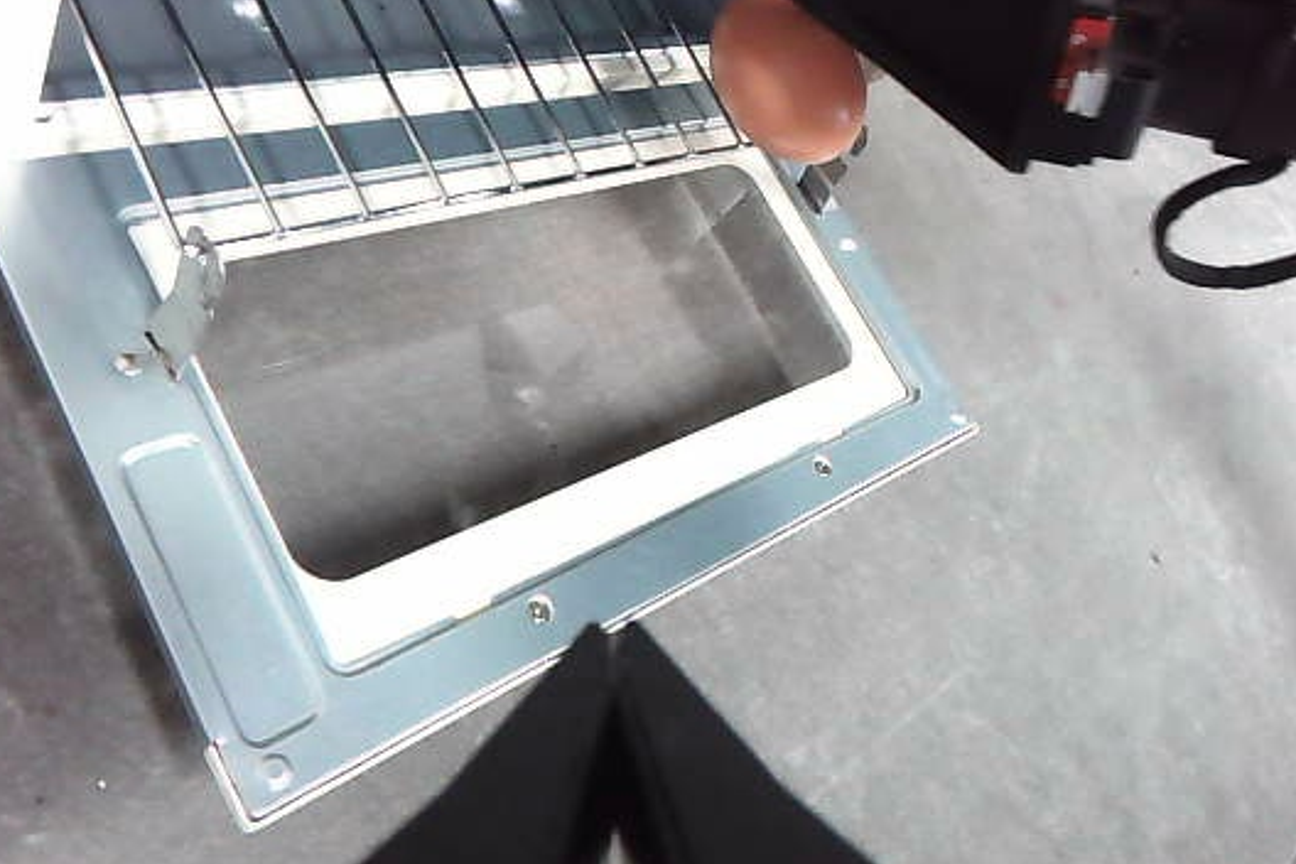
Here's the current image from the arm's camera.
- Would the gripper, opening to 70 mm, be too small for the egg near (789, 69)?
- No
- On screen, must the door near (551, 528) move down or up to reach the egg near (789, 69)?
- Up
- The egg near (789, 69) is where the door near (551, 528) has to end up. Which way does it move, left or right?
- Right
